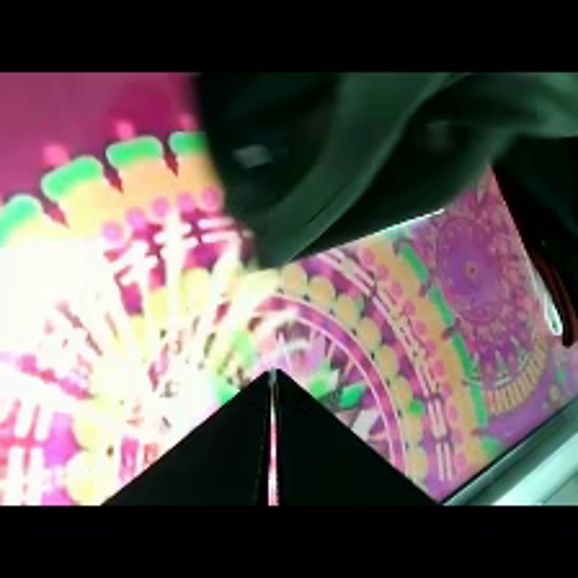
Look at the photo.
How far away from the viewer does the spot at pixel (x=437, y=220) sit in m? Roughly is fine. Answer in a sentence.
The spot at pixel (x=437, y=220) has a depth from the camera of 0.76 m.
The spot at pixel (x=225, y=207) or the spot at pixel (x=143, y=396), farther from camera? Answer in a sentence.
As for the spot at pixel (x=225, y=207) and the spot at pixel (x=143, y=396), the farther away is the spot at pixel (x=225, y=207).
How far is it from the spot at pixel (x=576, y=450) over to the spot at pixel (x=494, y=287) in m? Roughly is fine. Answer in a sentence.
Measured in 3D, the distance from the spot at pixel (x=576, y=450) to the spot at pixel (x=494, y=287) is 0.24 m.
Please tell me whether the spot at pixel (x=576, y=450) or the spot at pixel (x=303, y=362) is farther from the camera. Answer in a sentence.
Of the pair the spot at pixel (x=576, y=450) and the spot at pixel (x=303, y=362), the one farther out is the spot at pixel (x=576, y=450).
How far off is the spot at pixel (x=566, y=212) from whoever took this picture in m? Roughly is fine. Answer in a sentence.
The estimated depth of the spot at pixel (x=566, y=212) from the camera is 0.80 m.
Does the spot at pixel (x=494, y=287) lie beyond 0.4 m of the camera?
Yes.
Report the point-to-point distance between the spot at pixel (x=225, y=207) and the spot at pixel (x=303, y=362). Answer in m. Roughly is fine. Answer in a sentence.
The real-world distance between the spot at pixel (x=225, y=207) and the spot at pixel (x=303, y=362) is approximately 0.16 m.
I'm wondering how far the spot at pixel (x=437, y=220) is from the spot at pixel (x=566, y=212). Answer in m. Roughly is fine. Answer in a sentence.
The 3D distance between the spot at pixel (x=566, y=212) and the spot at pixel (x=437, y=220) comes to 0.18 m.
